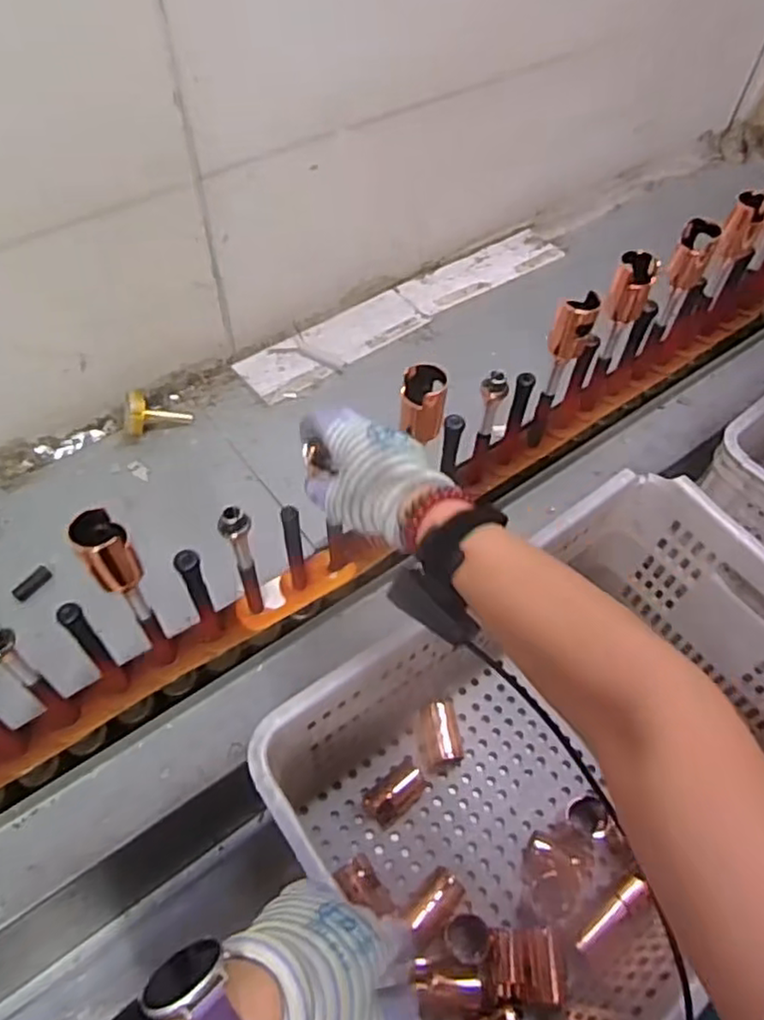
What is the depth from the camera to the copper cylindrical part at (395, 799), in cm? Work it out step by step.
Edges: (369, 817), (420, 770)
Physical span parallel to the image plane ≈ 8.3 cm
Span in the image = √((420 − 369)² + (817 − 770)²) = 69 px
Focal length ≈ 670 px
Depth = focal length × physical span / span in the image = 670 × 8.3 / 69 = 80.6 cm
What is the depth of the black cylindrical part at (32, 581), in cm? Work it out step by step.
Edges: (15, 599), (49, 568)
Physical span parallel to the image plane ≈ 5.3 cm
Span in the image = √((49 − 15)² + (599 − 568)²) = 46 px
Depth = focal length × physical span / span in the image = 670 × 5.3 / 46 = 77.2 cm
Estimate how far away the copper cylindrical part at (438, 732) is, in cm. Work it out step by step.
Edges: (431, 702), (446, 768)
Physical span parallel to the image plane ≈ 8.4 cm
Span in the image = √((446 − 431)² + (768 − 702)²) = 68 px
Depth = focal length × physical span / span in the image = 670 × 8.4 / 68 = 82.8 cm
